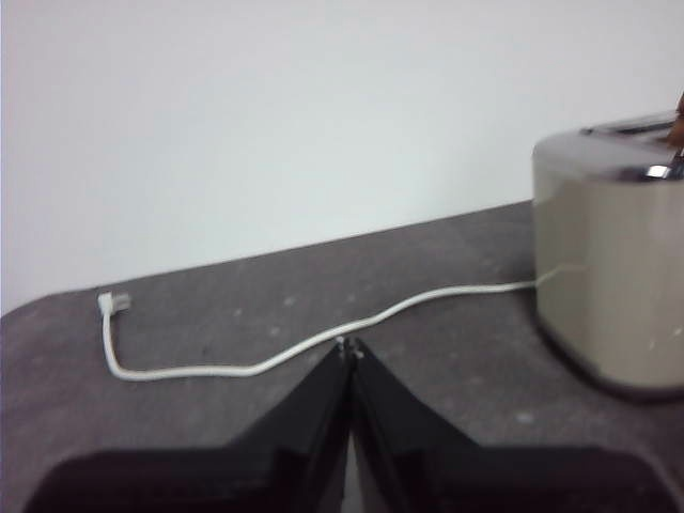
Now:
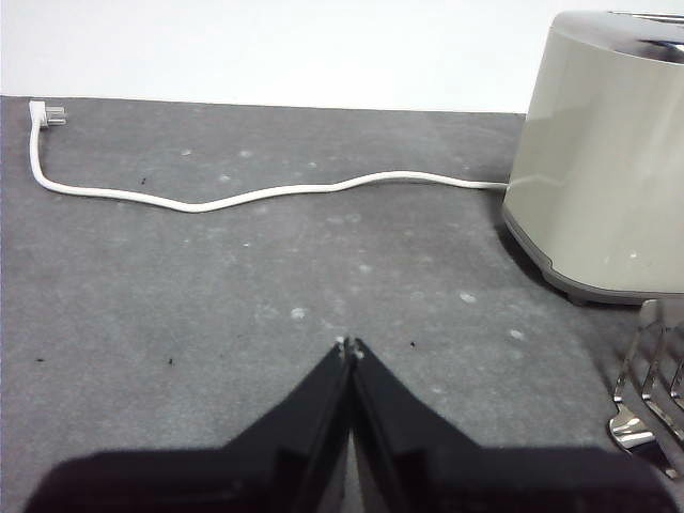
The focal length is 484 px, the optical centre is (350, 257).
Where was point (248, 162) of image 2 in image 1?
[293, 310]
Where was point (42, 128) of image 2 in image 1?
[111, 317]
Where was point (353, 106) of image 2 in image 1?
[378, 228]
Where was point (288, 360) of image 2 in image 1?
out of view
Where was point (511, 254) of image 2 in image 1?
[558, 359]
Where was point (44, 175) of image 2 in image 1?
[119, 365]
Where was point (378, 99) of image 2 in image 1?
[400, 217]
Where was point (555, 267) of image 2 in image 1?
[602, 372]
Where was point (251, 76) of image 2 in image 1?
[283, 225]
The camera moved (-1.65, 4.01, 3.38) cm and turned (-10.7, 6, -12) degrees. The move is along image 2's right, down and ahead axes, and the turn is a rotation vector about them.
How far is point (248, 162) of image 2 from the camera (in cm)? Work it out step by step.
Same point in image 1: (293, 310)
Lens distortion: small
Corrected for the turn = (293, 310) rotated by (10.7, -6, 12) degrees = (241, 201)
Disparity in y = 201 - 162 = 39 px
Pixels from centre = 201 - 257 = -56 px
Depth = (focal length * move down - pixels from centre * move ahead) / disparity = (484 * 4.01 - (-56) * 3.38) / 39 = (1940.84 - (-189.28)) / 39 = 2130.12 / 39 = 54.6 cm
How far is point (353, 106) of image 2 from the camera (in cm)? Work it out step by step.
Same point in image 1: (378, 228)
Lens distortion: small
Corrected for the turn = (378, 228) rotated by (10.7, -6, 12) degrees = (343, 137)
Disparity in y = 137 - 106 = 31 px
Pixels from centre = 137 - 257 = -120 px
Depth = (focal length * move down - pixels from centre * move ahead) / disparity = (484 * 4.01 - (-120) * 3.38) / 31 = (1940.84 - (-405.6)) / 31 = 2346.44 / 31 = 75.7 cm
